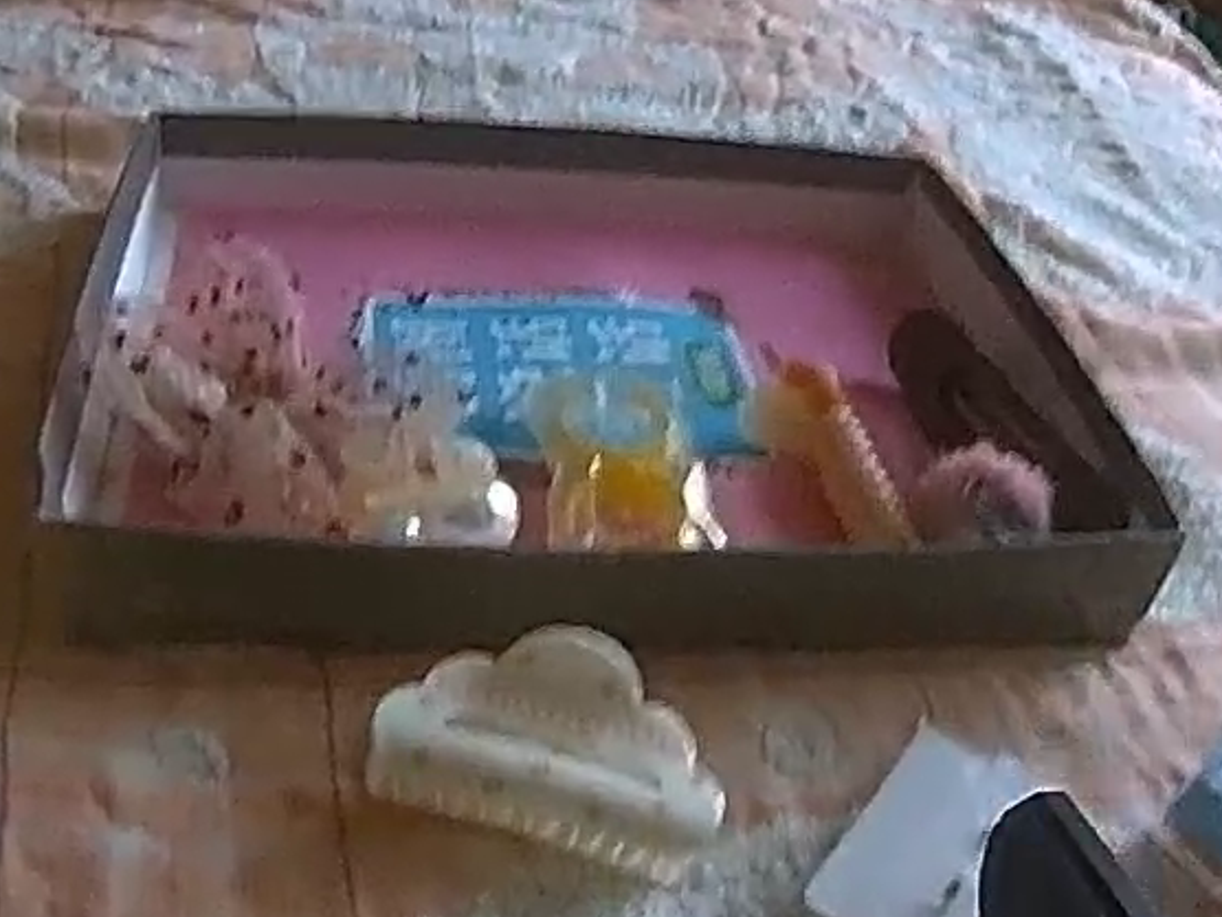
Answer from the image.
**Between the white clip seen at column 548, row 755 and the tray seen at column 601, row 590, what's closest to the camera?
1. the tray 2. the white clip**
2

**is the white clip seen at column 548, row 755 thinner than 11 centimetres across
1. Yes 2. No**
1

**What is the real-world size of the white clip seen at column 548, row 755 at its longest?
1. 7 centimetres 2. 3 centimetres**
1

